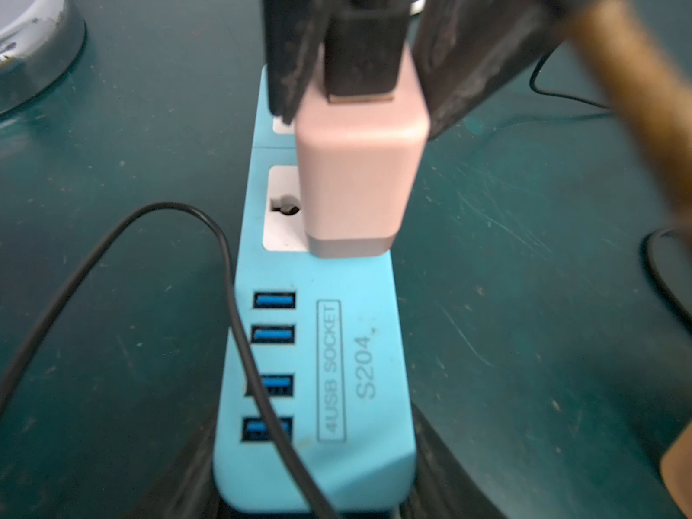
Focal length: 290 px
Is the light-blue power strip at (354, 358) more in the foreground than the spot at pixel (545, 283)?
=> yes
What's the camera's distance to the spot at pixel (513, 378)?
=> 4.5 inches
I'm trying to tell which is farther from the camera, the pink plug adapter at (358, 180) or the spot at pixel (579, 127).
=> the spot at pixel (579, 127)
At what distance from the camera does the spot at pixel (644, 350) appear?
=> 5.1 inches
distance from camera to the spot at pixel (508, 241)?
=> 5.6 inches
